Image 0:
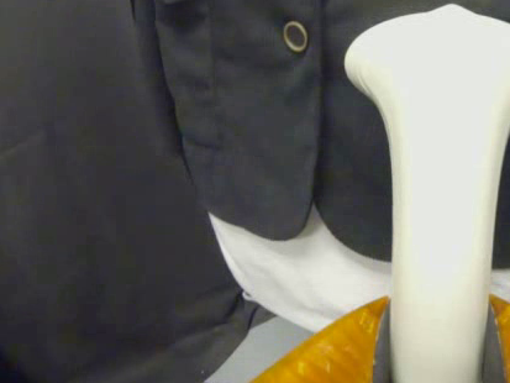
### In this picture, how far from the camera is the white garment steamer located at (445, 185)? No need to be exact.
12 cm

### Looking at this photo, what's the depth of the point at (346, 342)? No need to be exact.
11 cm

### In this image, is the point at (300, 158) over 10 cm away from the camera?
yes

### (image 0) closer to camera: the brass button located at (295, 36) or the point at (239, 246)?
the brass button located at (295, 36)

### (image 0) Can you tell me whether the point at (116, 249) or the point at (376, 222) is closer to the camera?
the point at (376, 222)

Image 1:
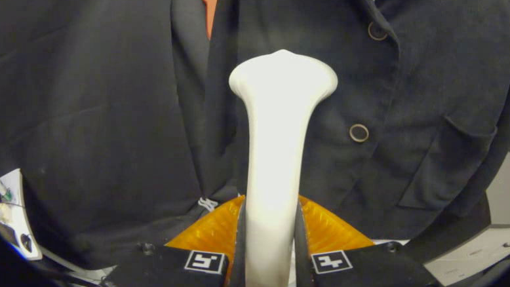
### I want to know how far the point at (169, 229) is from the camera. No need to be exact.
125 cm

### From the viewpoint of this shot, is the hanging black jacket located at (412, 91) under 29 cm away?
yes

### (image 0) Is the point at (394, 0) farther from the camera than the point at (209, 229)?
no

